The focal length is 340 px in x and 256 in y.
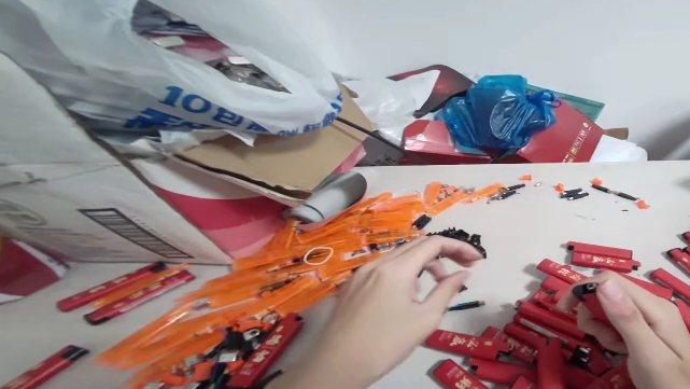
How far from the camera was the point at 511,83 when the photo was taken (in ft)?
2.583

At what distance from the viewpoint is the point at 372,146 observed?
3.105ft

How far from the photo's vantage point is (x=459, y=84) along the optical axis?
0.881 meters

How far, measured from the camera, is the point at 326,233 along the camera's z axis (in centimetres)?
49.6

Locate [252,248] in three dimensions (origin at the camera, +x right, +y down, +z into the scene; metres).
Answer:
(-0.093, 0.082, 0.506)

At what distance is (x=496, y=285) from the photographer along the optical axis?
34.3 cm

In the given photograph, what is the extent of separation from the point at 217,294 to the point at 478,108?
2.058 feet

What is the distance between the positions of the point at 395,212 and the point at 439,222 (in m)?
0.064

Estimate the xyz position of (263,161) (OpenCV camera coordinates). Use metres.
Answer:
(-0.076, -0.047, 0.453)

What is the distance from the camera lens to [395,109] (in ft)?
2.692

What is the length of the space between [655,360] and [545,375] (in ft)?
0.331

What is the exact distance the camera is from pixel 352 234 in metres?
0.486

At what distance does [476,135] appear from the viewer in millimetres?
750

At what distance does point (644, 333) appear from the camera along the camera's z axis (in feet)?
0.480

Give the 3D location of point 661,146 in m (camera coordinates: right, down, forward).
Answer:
(0.991, -0.225, 0.845)
